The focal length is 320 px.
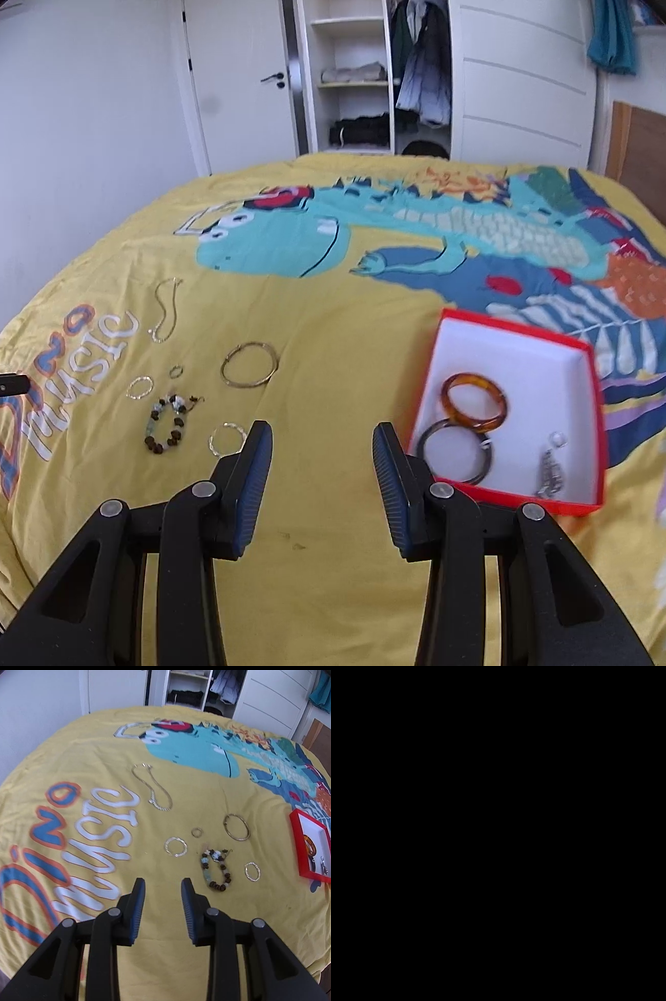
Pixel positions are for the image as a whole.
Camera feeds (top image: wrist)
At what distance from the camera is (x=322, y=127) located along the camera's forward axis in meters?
1.366

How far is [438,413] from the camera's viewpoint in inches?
11.74

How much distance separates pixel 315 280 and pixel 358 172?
23.44 inches

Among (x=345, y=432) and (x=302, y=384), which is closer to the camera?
(x=345, y=432)

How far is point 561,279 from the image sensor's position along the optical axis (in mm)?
448

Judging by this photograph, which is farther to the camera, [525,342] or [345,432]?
[525,342]

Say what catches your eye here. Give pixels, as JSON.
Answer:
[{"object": "red box", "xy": [592, 409]}]

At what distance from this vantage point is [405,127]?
4.367ft

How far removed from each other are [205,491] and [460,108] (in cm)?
158.5

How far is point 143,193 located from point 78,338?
174.9cm

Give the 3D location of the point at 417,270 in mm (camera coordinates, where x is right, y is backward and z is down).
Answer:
(133, -481, -100)

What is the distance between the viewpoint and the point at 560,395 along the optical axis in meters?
0.294

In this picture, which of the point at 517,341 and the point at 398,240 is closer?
the point at 517,341

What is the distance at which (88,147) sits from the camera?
1137mm

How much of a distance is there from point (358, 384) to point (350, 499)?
0.127 meters

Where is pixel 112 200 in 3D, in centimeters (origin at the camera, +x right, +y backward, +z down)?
(-130.4, -143.1, -81.7)

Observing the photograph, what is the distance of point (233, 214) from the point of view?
74.2 cm

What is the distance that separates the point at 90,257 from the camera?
732 mm
